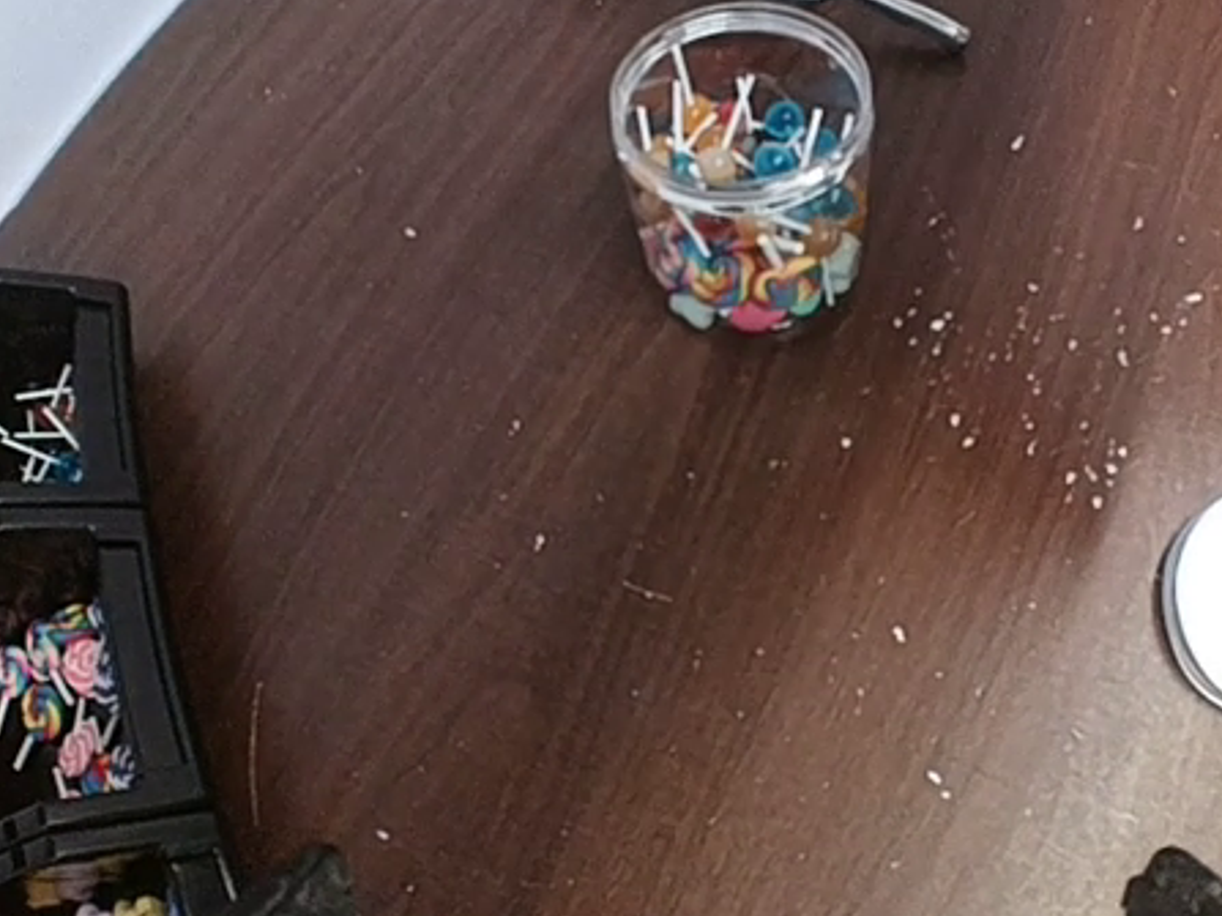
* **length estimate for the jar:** 11.9 cm
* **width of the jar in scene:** 7.9 cm
